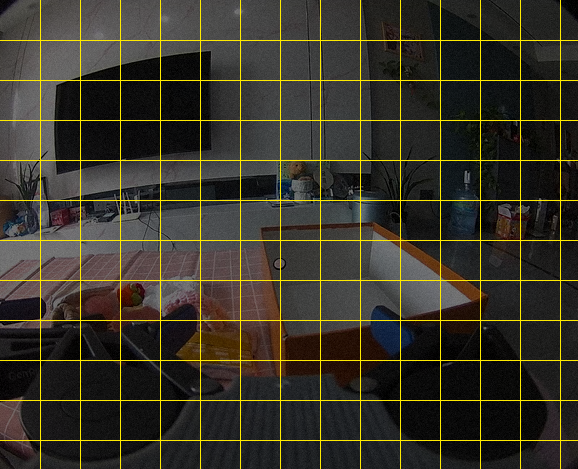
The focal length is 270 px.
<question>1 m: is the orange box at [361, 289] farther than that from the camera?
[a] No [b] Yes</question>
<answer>[a]</answer>
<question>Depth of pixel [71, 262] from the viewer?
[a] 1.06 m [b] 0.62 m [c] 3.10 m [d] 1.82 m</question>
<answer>[b]</answer>
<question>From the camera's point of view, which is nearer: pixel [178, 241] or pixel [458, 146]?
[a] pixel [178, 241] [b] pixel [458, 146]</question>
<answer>[a]</answer>
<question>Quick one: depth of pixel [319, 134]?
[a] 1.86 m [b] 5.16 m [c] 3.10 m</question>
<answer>[a]</answer>
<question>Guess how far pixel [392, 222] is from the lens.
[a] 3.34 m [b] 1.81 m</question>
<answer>[b]</answer>
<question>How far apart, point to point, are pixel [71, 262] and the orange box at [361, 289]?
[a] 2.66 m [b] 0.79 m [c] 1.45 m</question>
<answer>[b]</answer>
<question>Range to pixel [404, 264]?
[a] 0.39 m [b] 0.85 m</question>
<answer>[a]</answer>
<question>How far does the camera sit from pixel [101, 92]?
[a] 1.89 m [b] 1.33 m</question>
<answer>[b]</answer>
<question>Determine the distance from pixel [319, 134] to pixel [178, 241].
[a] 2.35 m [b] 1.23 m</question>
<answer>[b]</answer>
